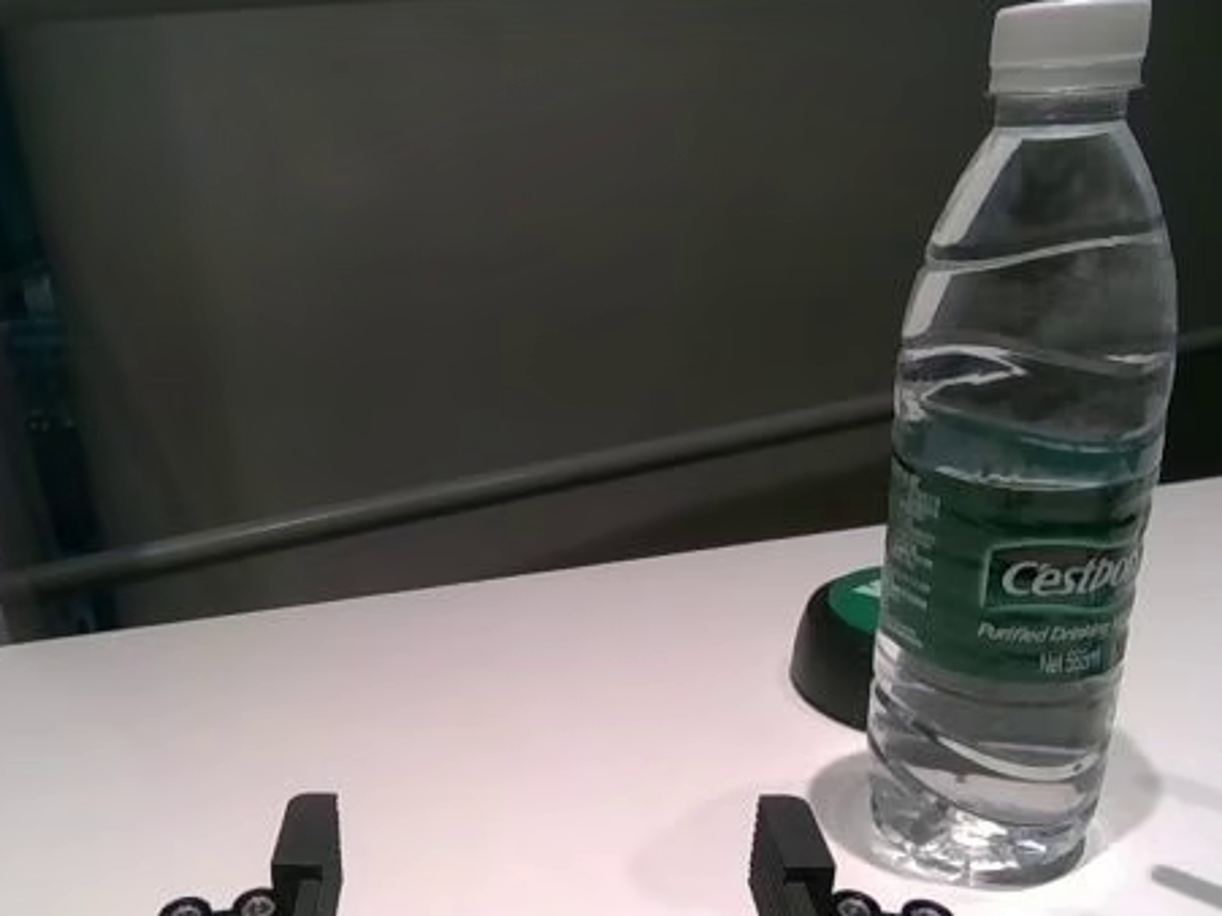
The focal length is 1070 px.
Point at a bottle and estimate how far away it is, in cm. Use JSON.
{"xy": [1039, 315], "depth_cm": 24.5}
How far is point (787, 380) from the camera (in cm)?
106.0
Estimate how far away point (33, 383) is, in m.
0.838
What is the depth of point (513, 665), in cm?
44.7
